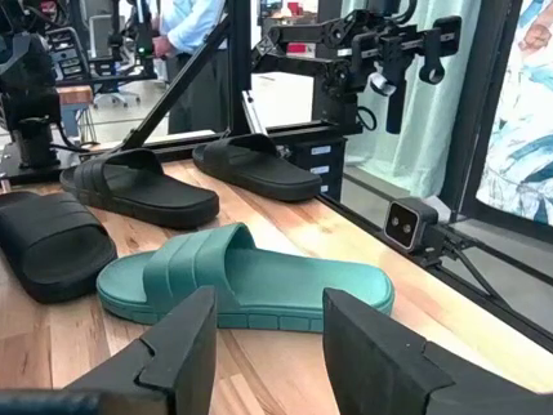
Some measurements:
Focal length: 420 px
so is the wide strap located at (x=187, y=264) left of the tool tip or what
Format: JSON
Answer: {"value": true}
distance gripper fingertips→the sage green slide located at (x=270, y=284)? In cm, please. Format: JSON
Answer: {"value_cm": 26.5}
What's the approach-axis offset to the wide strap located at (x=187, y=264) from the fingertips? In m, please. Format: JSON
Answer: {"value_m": 0.219}
